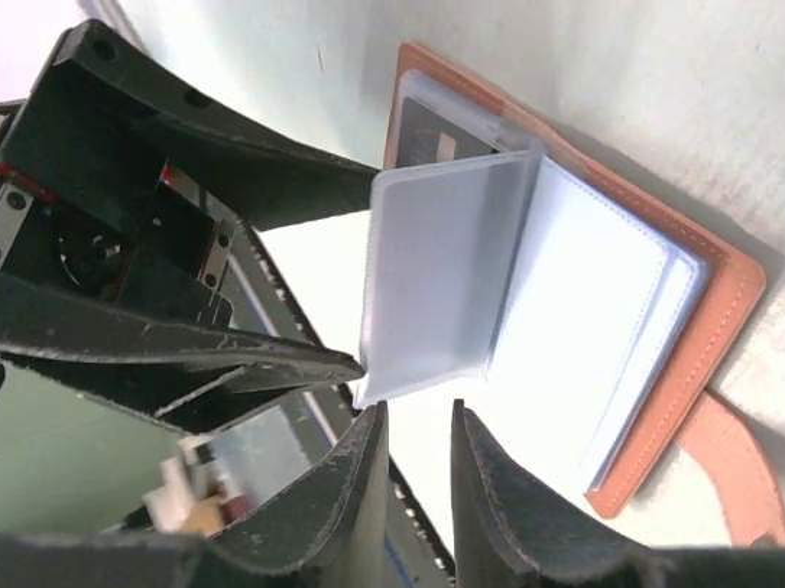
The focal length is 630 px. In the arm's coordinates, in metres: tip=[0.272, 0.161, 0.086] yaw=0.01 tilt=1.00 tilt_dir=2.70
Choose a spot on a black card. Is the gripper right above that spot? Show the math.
Black card: pixel (434, 140)
Where the gripper would land: (608, 338)
Gap right in the picture ≈ -0.082 m
Gap up in the picture ≈ 0.044 m
Picture right, in the arm's axes = (cos(yaw), sin(yaw)) = (cos(0.01), sin(0.01)) = (1.000, 0.010)
Picture up, in the arm's axes = (-sin(yaw), cos(yaw)) = (-0.010, 1.000)
Move = gap right × picture right + gap up × picture up = -0.082 × (1.000, 0.010) + 0.044 × (-0.010, 1.000) = (-0.082, 0.043) m
New position = tip + move = (0.272, 0.161) + (-0.082, 0.043) = (0.190, 0.204) m
Length of the move = √((-0.082)² + 0.043²) = 0.093 m
Lined up (within 0.02 m)? 0.093 ≥ 0.02, so no
